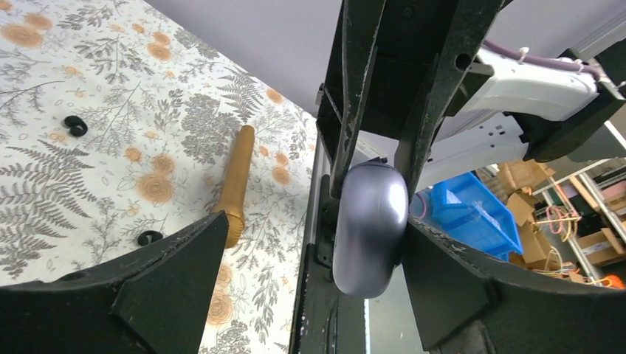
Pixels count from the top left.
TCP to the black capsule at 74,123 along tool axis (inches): 8.6
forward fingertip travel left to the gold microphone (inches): 8.3
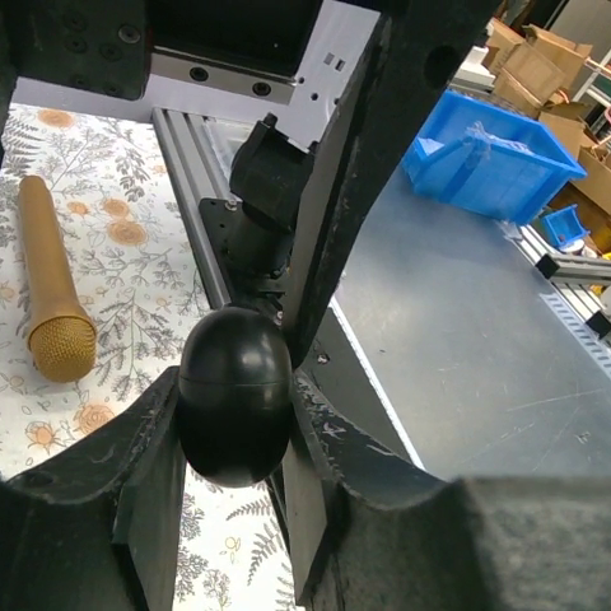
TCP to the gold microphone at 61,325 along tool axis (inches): 6.1
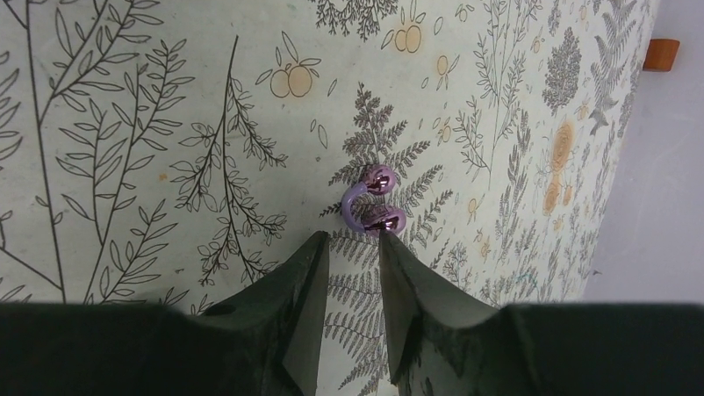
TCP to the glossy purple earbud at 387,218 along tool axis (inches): 0.3
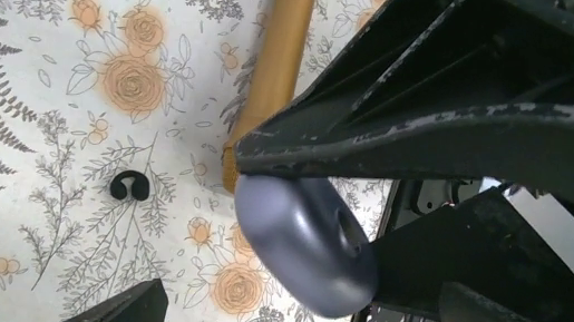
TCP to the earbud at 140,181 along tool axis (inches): 6.5
